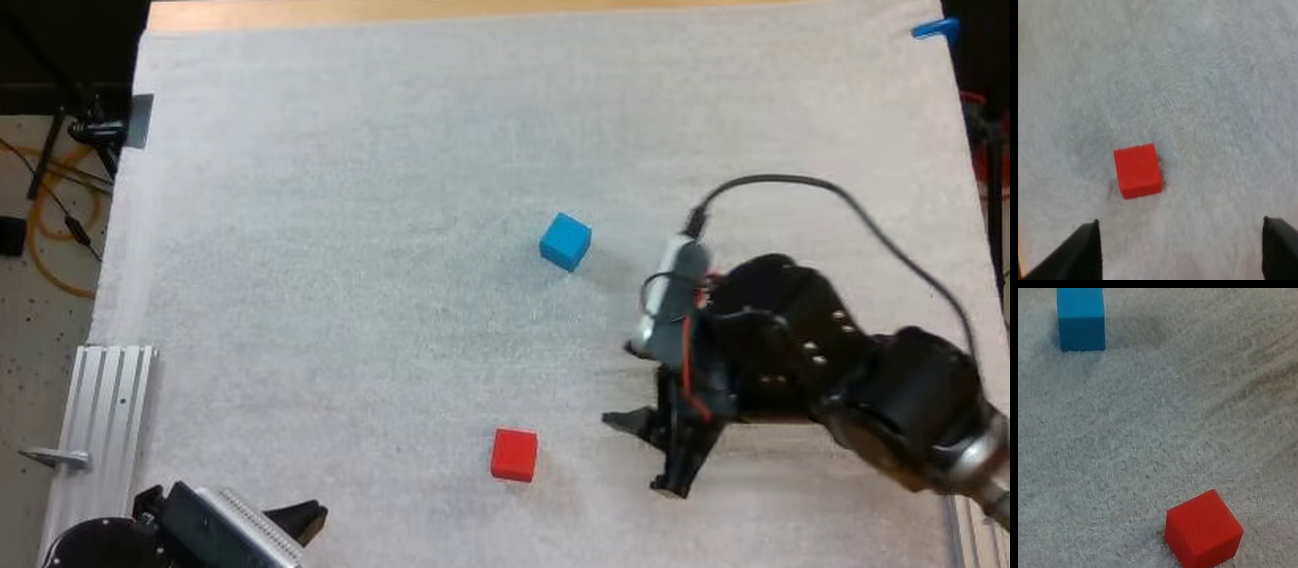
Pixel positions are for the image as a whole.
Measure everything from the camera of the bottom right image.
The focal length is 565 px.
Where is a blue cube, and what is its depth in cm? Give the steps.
Position in the image: (1079, 315)
Endpoints: (1057, 318), (1104, 316)
Size in the image = sqrt((1104 - 1057)**2 + (318 - 316)**2) = 47 px
Actual size ~ 4.0 cm
Distance from the camera = focal length * actual size / size in the image = 565 * 4.0 / 47 = 48.1 cm
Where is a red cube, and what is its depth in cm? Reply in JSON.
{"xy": [1203, 534], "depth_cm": 38.6}
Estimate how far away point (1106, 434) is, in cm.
47.3
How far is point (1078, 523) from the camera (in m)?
0.431
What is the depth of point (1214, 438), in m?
0.475
